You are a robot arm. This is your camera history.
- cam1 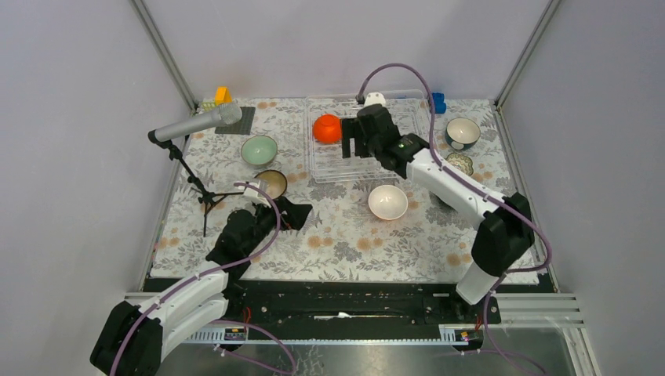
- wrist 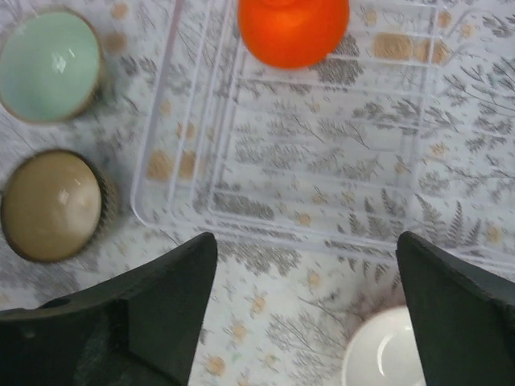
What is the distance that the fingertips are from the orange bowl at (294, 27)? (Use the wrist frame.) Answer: Around 230 millimetres
